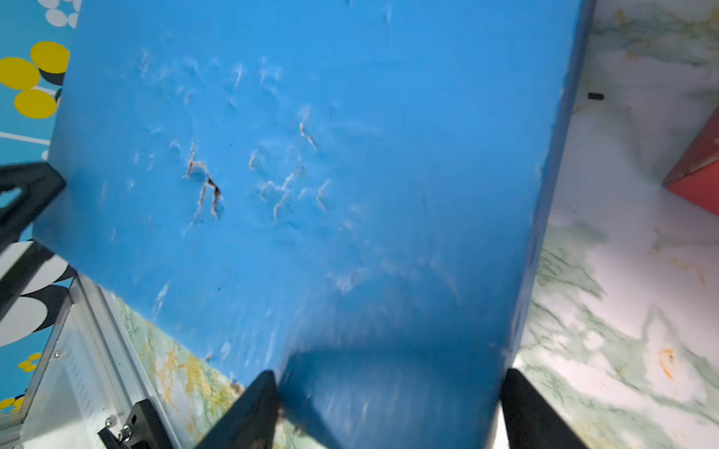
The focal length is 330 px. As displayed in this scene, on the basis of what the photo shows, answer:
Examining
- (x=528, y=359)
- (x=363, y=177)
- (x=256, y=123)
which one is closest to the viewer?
(x=363, y=177)

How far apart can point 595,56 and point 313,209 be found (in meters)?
0.164

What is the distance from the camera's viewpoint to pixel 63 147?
177 millimetres

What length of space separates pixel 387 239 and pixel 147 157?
0.378 ft

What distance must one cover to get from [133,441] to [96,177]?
30.6 centimetres

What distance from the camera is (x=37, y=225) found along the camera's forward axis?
186 mm

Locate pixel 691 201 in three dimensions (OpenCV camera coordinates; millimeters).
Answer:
(147, -9, 134)

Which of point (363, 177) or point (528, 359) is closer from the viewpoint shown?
point (363, 177)

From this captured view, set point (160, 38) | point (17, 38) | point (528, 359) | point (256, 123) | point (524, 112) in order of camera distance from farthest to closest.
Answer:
point (17, 38) → point (528, 359) → point (160, 38) → point (256, 123) → point (524, 112)

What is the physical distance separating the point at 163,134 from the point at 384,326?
0.383ft

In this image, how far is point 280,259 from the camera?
107 millimetres

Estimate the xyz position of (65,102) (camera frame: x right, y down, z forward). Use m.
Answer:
(-0.155, -0.061, 0.179)

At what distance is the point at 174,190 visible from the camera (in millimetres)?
134

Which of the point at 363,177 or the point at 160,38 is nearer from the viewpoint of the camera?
the point at 363,177

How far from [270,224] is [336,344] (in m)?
0.042

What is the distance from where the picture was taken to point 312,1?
0.102 meters

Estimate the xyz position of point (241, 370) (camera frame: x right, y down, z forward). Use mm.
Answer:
(-38, 45, 114)

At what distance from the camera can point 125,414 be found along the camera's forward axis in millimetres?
376

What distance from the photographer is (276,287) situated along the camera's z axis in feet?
0.355

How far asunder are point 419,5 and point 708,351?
0.592 feet

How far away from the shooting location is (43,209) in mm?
174

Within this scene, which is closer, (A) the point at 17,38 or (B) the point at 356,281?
(B) the point at 356,281

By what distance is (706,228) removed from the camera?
0.135 meters
